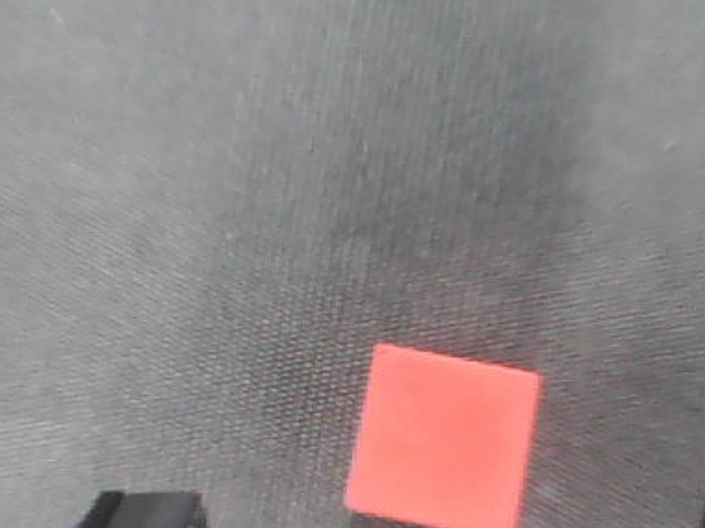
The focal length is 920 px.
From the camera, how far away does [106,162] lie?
242mm

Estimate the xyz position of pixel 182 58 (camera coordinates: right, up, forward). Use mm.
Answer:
(-43, 52, 243)

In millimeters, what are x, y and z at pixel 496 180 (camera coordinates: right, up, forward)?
(35, 21, 224)

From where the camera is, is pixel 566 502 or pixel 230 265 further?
pixel 230 265

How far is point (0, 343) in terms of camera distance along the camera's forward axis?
0.787ft

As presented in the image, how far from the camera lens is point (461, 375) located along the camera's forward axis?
18.2 centimetres

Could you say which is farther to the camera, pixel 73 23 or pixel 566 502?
pixel 73 23

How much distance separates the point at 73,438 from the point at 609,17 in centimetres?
16.8

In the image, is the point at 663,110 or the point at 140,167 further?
the point at 140,167

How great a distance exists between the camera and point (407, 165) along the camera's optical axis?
22.8cm

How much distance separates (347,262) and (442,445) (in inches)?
2.48

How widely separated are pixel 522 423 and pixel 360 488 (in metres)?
0.035

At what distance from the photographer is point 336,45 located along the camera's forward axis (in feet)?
0.774

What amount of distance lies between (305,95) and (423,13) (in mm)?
36

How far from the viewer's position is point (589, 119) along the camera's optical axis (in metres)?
0.223

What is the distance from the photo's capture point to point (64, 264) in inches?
9.45

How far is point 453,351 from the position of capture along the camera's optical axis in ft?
0.721

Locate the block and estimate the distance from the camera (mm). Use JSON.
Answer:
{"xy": [446, 441], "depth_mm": 180}
